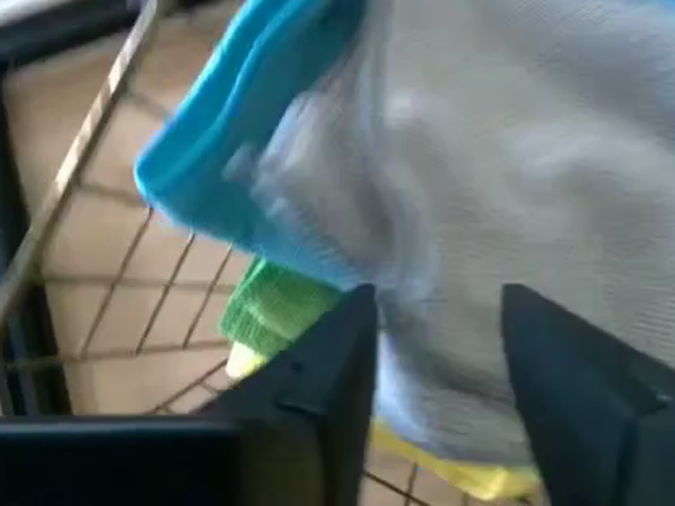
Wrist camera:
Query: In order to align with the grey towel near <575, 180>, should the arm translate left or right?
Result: right
